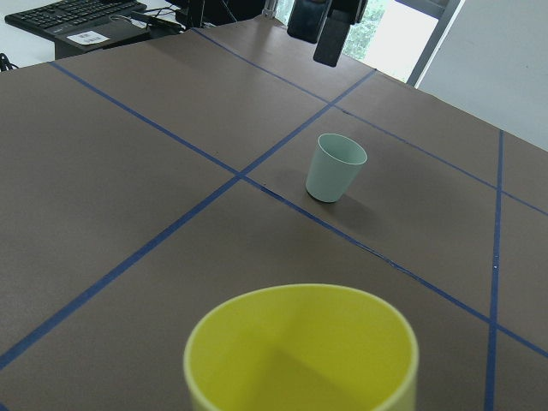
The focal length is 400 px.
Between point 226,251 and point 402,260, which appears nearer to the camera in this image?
point 226,251

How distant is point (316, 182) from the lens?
589mm

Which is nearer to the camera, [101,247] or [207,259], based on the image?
[101,247]

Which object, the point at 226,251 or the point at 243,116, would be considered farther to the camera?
the point at 243,116

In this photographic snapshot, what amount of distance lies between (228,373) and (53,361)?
241 millimetres

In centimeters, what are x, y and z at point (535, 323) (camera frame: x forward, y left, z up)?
(54.4, -36.0, -16.0)

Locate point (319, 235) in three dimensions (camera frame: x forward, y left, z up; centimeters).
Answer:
(54.6, -6.3, -4.0)

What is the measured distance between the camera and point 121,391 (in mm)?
324

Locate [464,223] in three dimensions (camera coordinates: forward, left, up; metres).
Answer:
(0.686, -0.329, -0.028)

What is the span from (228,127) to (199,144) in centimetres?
8.4

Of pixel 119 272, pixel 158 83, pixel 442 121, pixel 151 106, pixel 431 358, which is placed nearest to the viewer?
pixel 119 272

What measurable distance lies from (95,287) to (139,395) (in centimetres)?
11.7

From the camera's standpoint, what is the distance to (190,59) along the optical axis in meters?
0.852

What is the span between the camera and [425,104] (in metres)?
1.095

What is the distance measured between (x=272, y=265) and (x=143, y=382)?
0.642 ft

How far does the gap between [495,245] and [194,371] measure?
0.655 m

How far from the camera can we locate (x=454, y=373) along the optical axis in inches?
17.30

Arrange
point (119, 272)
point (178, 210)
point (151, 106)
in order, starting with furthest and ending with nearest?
1. point (151, 106)
2. point (178, 210)
3. point (119, 272)

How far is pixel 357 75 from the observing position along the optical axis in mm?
1098

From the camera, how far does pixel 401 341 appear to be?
148 millimetres

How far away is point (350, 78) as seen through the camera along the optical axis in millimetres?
1069

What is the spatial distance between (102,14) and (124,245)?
0.929m

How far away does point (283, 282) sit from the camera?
464mm
